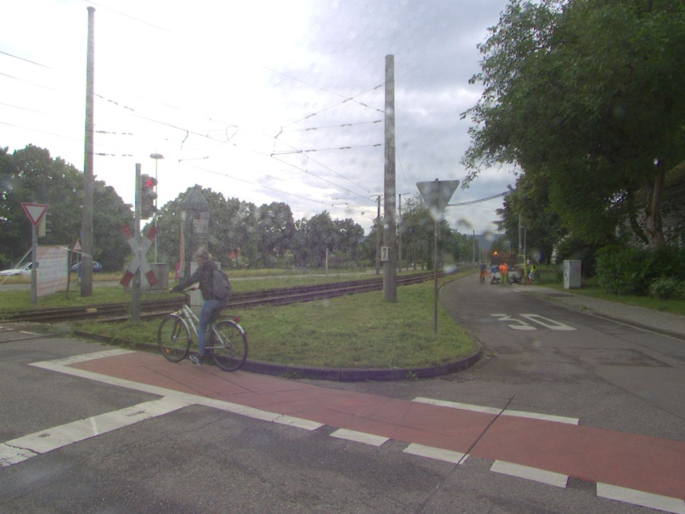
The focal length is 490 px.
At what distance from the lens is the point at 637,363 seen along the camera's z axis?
8.29 metres

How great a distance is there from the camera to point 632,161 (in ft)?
66.4

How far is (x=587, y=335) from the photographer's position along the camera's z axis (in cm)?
1130

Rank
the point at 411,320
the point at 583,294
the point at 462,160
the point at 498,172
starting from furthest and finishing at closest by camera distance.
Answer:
1. the point at 462,160
2. the point at 498,172
3. the point at 583,294
4. the point at 411,320

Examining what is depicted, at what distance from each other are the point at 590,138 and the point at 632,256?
499 cm

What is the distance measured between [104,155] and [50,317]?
7670mm

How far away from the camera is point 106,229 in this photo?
5517 cm

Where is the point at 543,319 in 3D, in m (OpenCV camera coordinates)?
(5.85, 1.75, 14.66)

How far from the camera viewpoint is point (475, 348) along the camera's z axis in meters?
8.91

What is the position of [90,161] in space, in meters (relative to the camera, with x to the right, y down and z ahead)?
(-9.80, -3.57, 18.23)

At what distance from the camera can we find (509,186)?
61215 millimetres

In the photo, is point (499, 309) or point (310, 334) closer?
point (310, 334)

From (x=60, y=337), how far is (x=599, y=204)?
23116mm

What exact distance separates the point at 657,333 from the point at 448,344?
6373mm

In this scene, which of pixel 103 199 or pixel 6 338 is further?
pixel 103 199

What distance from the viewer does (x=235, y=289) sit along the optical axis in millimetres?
6919

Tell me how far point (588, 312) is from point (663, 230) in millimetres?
7180

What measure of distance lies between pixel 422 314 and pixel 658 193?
44.2 ft

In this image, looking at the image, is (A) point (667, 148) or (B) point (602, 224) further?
(B) point (602, 224)

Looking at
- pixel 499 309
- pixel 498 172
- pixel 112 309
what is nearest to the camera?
pixel 112 309

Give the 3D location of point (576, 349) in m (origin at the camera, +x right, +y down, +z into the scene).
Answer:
(4.41, 1.69, 9.55)

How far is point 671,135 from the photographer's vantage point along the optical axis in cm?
1988

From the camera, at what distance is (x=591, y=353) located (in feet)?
29.9
